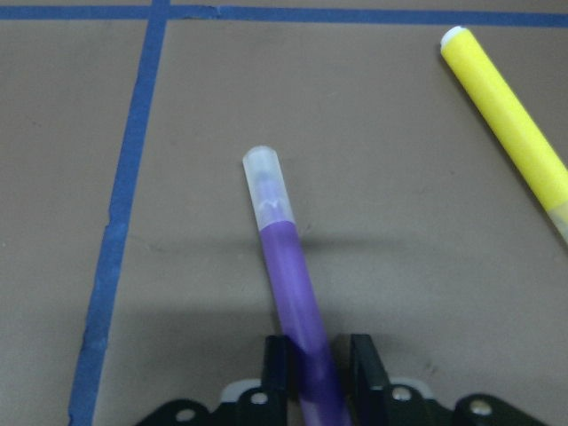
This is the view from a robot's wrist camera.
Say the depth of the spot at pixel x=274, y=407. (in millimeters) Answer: It's roughly 108 millimeters from the lens.
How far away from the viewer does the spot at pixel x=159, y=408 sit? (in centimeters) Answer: About 15.0 centimeters.
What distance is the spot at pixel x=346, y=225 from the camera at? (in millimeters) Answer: Its depth is about 176 millimeters.
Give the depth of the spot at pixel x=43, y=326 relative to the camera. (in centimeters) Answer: Maybe 16.1 centimeters.
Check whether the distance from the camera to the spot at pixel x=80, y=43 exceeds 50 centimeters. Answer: no
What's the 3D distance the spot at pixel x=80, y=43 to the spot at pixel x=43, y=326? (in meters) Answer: roughly 0.144 meters
